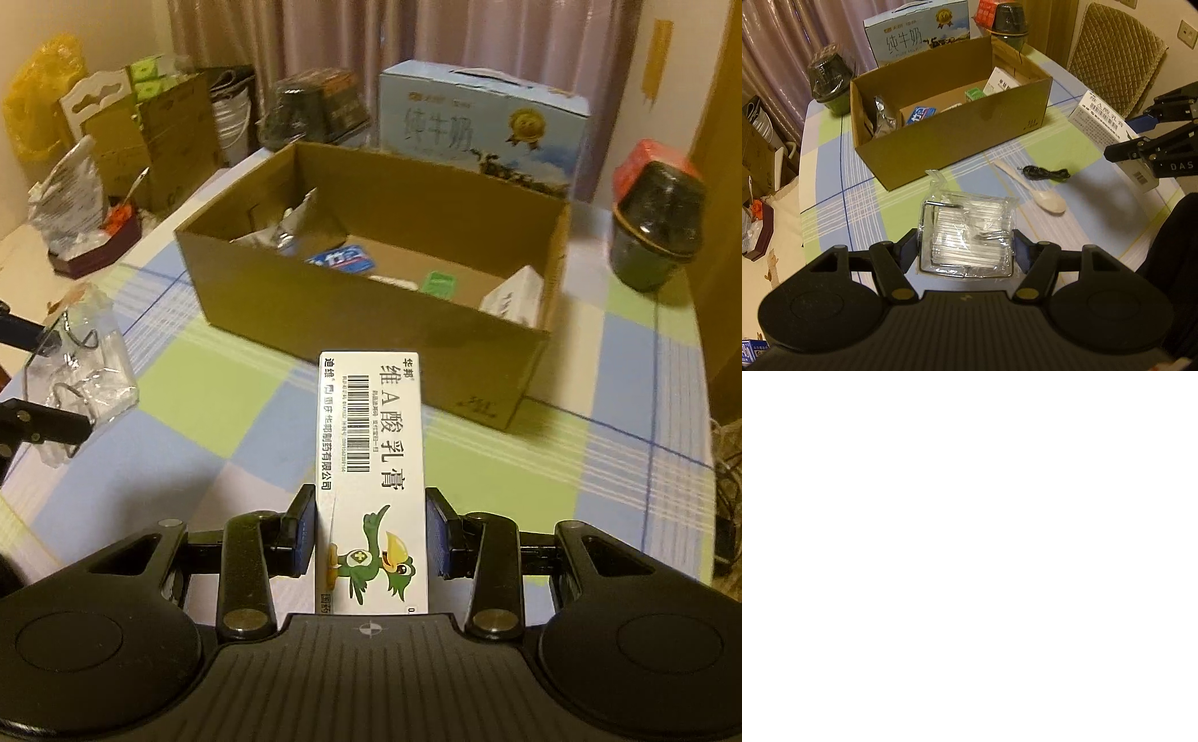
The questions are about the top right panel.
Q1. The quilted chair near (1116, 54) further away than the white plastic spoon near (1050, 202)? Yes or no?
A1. yes

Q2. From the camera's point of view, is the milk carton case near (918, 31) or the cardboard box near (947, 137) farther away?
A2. milk carton case

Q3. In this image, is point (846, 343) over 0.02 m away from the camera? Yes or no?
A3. yes

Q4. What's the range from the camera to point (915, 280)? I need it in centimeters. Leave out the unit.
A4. 28.7

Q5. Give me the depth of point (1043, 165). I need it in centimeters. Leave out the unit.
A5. 37.4

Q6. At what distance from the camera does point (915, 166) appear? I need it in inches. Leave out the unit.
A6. 13.7

